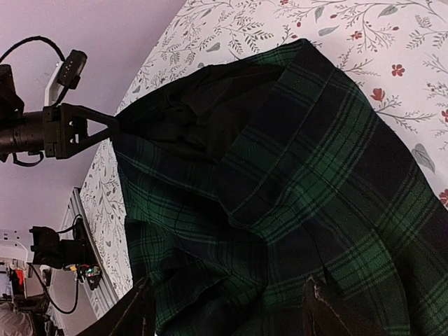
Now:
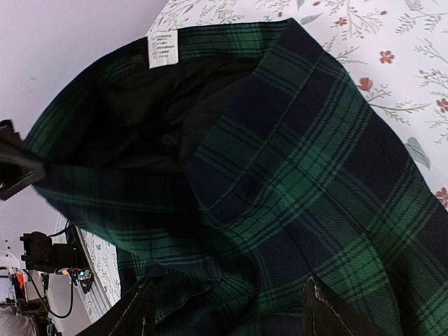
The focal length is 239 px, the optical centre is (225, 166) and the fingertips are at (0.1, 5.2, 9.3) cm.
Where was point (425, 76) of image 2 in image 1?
[432, 89]
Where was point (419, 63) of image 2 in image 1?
[427, 76]
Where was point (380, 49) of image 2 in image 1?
[392, 62]
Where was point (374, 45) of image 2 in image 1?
[387, 59]
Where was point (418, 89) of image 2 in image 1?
[426, 101]
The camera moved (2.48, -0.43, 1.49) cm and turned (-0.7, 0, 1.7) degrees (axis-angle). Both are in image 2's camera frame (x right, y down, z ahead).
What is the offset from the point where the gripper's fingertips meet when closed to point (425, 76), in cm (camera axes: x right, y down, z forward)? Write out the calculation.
Same point in image 1: (432, 89)
Lens distortion: too large to triangulate
Depth ≈ 15.7 cm
Right of the camera ≈ 18.6 cm
Down from the camera ≈ -8.4 cm
Offset = (right, down, depth) − fingertips = (18.6, -8.4, 15.7) − (0.1, 5.2, 9.3) = (18.5, -13.6, 6.4) cm
Between the fingers? no
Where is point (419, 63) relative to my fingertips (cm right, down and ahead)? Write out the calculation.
Same point in image 1: (427, 76)
Lens distortion: too large to triangulate
Depth ≈ 16.0 cm
Right of the camera ≈ 18.5 cm
Down from the camera ≈ -9.8 cm
Offset = (right, down, depth) − fingertips = (18.5, -9.8, 16.0) − (0.1, 5.2, 9.3) = (18.4, -15.0, 6.7) cm
Between the fingers? no
